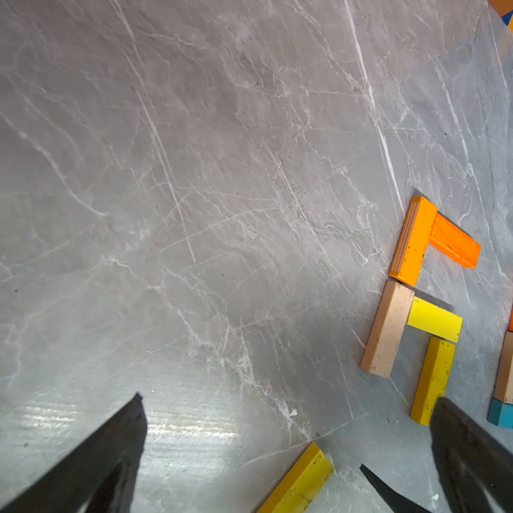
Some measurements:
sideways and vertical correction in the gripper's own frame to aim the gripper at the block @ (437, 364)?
right: 0.167 metres, down: 0.165 metres
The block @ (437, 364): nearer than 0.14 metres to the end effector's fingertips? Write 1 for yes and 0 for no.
0
